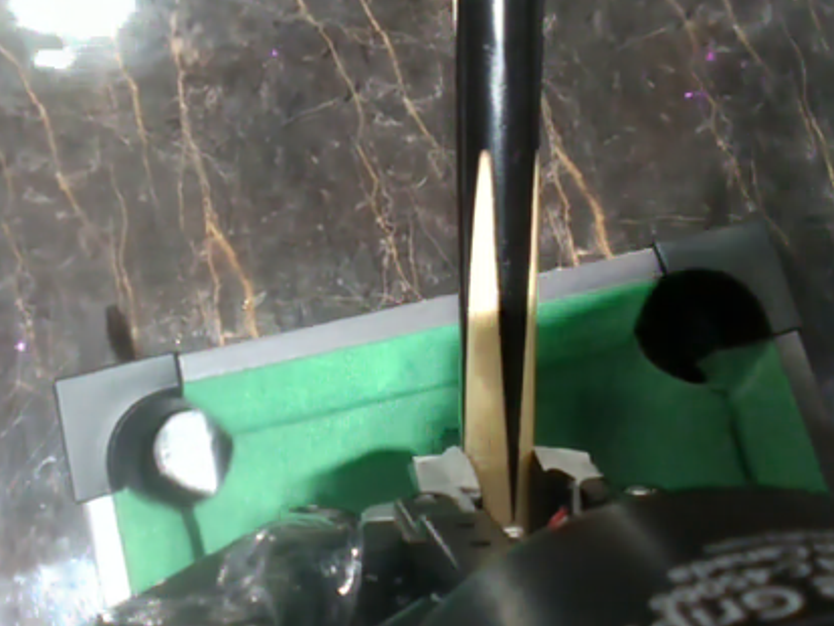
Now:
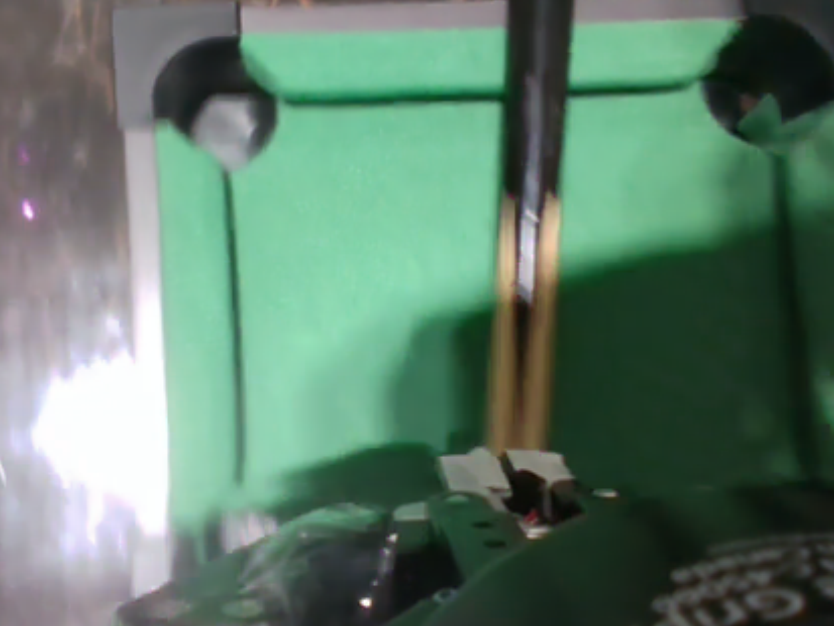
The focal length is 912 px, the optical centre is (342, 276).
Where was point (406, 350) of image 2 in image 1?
out of view
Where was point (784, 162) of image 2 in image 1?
[729, 398]
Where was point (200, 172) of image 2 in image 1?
[162, 522]
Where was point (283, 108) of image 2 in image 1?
[236, 436]
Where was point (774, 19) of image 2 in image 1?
[692, 271]
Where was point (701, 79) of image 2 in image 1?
[635, 328]
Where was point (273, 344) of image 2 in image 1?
out of view
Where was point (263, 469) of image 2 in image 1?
out of view
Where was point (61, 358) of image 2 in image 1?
out of view
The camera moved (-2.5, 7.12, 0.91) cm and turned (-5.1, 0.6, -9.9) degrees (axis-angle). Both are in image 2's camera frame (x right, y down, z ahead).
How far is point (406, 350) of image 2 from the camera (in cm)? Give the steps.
In image 1: out of view, so can't triangulate
Depth ≈ 28.5 cm
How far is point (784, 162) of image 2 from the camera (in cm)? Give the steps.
In image 1: (729, 398)
Lens distortion: small
Without the rotation = (729, 398) rotated by (5.1, -0.6, 9.9) degrees = (694, 379)
Disparity in y = 379 - 162 = 217 px
Pixels from centre = 379 - 276 = 103 px
Depth = (focal length × move down - pixels from centre × move ahead) / disparity = (912 × 7.12 - 103 × 0.91) / 217 = (6493.44 - 93.73) / 217 = 6399.71 / 217 = 29.5 cm
